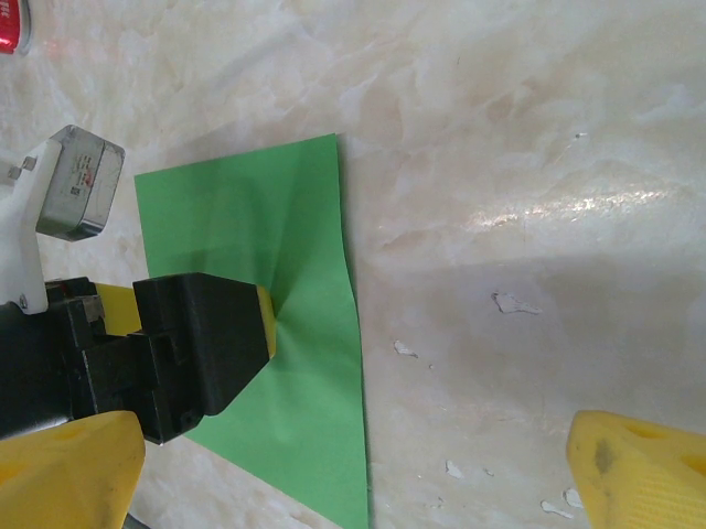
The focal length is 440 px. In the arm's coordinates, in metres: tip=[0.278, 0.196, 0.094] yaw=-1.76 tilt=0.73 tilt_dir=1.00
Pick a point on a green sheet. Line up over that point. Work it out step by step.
Green sheet: pixel (254, 217)
Where the gripper would land: (504, 330)
Error right in the image ~ -0.137 m
Error up in the image ~ 0.035 m
Image right, in the arm's axes = (cos(yaw), sin(yaw)) = (cos(-1.76), sin(-1.76)) = (-0.188, -0.982)
Image up, in the arm's axes = (-sin(yaw), cos(yaw)) = (0.982, -0.188)
Move = error right * image right + error up * image up = -0.137 * (-0.188, -0.982) + 0.035 * (0.982, -0.188) = (0.060, 0.128) m
Goal = tip + move = (0.278, 0.196) + (0.060, 0.128) = (0.338, 0.324) m
Length of the move = sqrt(0.060**2 + 0.128**2) = 0.141 m
Lined up already (within 0.02 m)? 0.141 >= 0.02, so no
